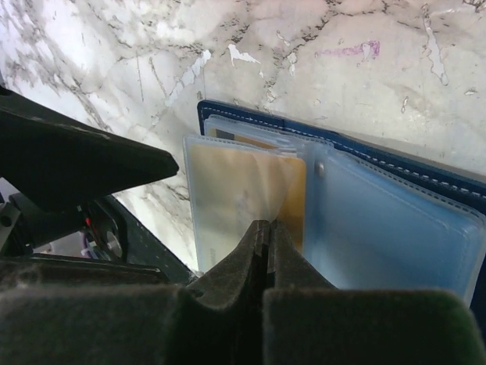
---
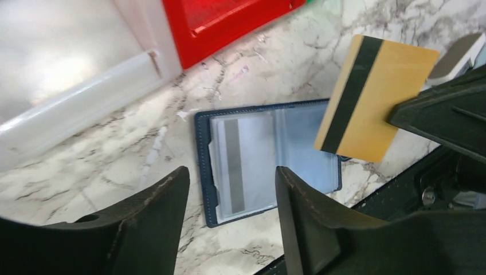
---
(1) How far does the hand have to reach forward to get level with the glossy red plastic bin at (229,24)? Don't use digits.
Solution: nine centimetres
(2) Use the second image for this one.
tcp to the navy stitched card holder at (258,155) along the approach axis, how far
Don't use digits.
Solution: six centimetres
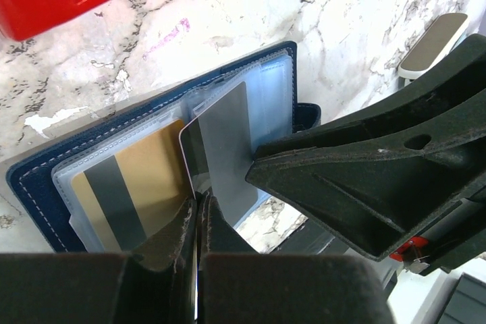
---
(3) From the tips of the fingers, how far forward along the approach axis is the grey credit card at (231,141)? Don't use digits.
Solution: three centimetres
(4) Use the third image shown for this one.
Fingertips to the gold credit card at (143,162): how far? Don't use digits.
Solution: four centimetres
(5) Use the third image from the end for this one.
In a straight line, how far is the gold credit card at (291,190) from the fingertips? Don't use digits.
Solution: two centimetres
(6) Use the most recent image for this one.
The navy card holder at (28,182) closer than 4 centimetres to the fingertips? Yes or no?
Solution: no
